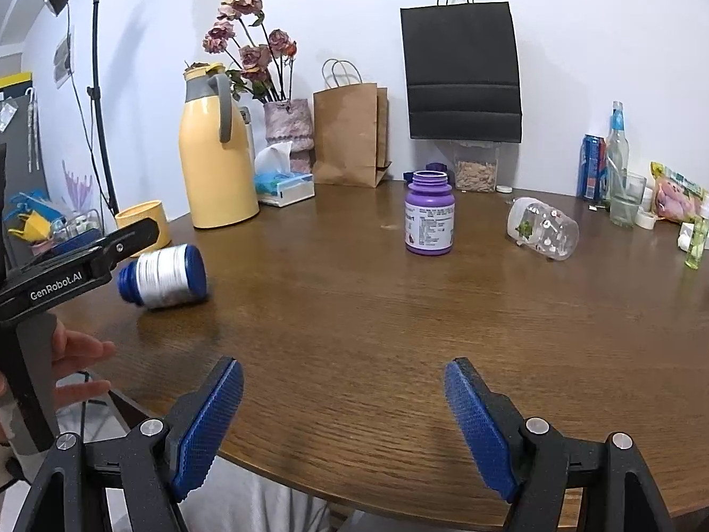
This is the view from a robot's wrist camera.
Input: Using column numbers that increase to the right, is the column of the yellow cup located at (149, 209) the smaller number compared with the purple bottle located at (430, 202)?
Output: yes
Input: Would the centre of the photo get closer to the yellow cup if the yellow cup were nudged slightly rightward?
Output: yes
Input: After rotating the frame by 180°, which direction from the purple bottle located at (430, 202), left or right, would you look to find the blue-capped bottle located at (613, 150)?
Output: left
